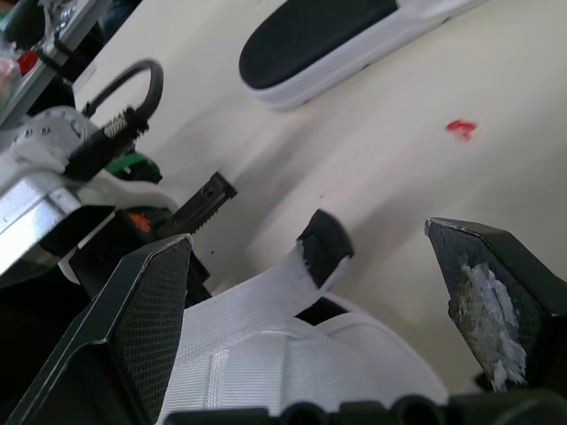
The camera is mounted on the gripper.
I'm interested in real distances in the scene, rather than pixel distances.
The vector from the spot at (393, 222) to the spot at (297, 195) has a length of 63mm.
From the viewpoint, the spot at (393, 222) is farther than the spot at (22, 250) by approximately 58mm.
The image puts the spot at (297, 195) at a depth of 215mm.
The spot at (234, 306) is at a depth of 135mm.
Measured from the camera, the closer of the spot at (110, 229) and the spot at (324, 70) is the spot at (110, 229).
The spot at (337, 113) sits 229mm from the camera.
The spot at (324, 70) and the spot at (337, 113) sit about 29mm from each other.
